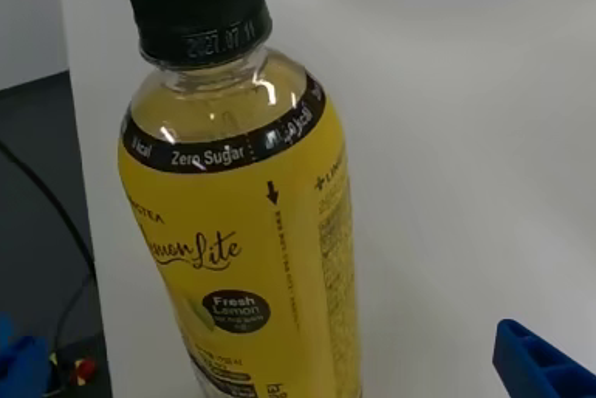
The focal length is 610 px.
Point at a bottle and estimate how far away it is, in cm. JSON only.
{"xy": [237, 178], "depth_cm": 14.4}
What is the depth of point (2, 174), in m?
1.69
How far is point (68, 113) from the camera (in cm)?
184.7
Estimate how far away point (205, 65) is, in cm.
13.8
